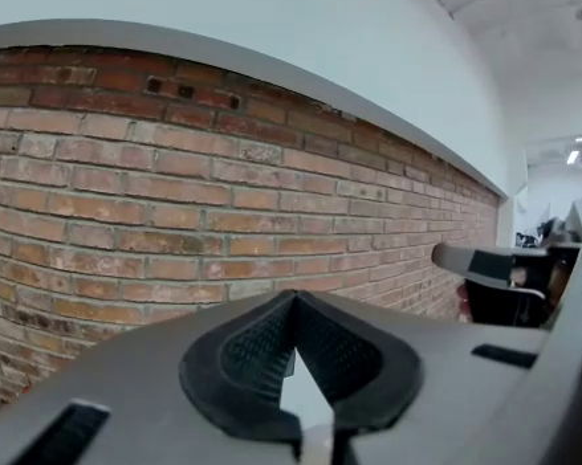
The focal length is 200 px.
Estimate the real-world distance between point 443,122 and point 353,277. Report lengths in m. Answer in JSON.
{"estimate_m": 0.735}

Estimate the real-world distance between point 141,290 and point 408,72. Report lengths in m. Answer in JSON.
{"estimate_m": 1.027}

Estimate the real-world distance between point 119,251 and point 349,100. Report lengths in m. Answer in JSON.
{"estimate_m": 0.666}

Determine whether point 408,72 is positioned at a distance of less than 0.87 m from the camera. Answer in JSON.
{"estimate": true}

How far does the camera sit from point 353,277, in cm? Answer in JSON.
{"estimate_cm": 67.8}

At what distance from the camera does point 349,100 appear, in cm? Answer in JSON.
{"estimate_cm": 44.2}

